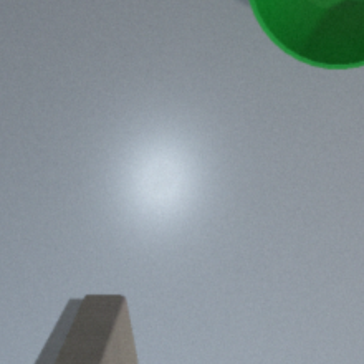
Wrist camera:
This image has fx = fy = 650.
In the depth comparison of the spot at (82,143) and the spot at (30,335), the closer one is the spot at (82,143).
Judging by eye, the spot at (182,191) is 48 centimetres from the camera.
The estimated depth of the spot at (181,88) from the camera is 44 centimetres.
The actual distance between the spot at (181,88) and the spot at (182,191) is close to 8 centimetres.
The segment joining the spot at (30,335) and the spot at (82,143) has a length of 20 centimetres.
